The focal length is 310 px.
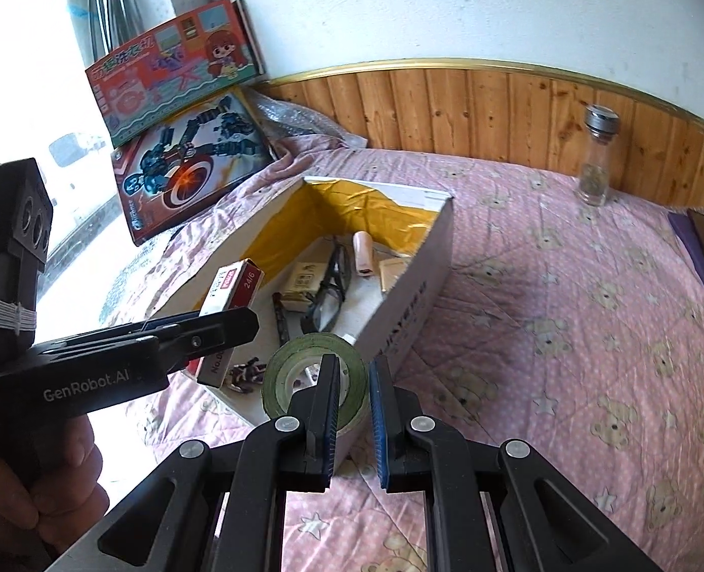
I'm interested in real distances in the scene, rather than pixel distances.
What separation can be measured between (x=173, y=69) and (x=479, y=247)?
0.895 m

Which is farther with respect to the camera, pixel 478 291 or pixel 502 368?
pixel 478 291

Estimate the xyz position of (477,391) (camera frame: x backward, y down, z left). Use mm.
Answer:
(-287, 108, -127)

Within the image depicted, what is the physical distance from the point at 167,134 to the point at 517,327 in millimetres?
920

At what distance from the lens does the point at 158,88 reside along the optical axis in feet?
2.018

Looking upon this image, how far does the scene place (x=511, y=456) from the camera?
0.206 ft

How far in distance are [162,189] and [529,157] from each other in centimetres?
88.3

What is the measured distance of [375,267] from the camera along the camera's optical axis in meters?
0.443

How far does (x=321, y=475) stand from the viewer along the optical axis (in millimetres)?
66

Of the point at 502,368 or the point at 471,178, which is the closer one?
the point at 502,368

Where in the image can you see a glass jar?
(595, 162)

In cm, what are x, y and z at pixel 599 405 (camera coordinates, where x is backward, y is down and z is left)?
(-23.1, 12.6, -25.8)

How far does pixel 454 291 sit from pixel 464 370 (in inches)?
4.49

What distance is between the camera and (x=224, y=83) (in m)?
0.710

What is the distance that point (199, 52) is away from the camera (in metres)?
0.616

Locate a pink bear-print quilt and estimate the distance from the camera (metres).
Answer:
(580, 370), 0.266 metres

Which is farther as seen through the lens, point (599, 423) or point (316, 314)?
point (316, 314)

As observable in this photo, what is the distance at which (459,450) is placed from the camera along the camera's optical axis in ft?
0.220

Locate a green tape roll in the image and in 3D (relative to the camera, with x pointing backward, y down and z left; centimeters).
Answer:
(297,370), at (-13.1, 3.7, 2.4)

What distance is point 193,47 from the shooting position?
1.958 ft
